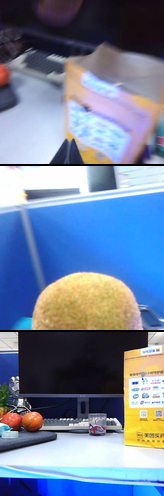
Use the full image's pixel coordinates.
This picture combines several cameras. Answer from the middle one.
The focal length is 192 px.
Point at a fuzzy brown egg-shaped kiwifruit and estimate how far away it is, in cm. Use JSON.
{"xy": [86, 321], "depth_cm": 7.5}
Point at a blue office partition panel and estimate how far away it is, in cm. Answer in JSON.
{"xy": [120, 246], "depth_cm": 61.3}
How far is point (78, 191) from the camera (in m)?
1.025
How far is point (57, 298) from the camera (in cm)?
7.9
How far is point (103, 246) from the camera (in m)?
0.634
